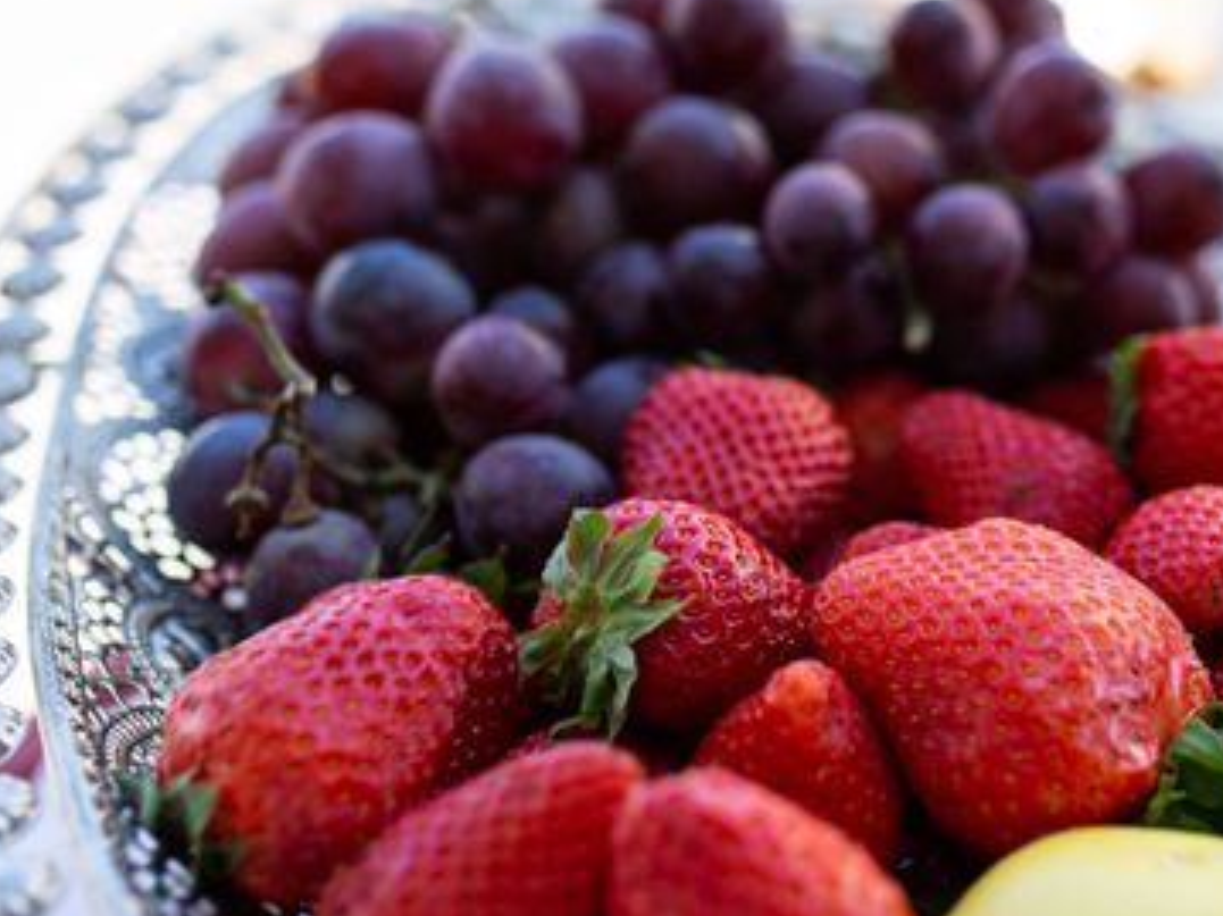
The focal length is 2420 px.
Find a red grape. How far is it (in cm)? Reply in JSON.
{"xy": [359, 182], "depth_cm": 40.0}
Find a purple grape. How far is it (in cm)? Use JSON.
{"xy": [526, 495], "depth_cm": 36.2}
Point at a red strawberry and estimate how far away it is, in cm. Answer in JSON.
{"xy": [1013, 675], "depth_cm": 31.7}
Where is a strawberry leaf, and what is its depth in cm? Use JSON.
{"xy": [597, 621], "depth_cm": 32.6}
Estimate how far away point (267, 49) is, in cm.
51.4
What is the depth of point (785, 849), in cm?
28.0
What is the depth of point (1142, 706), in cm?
32.1
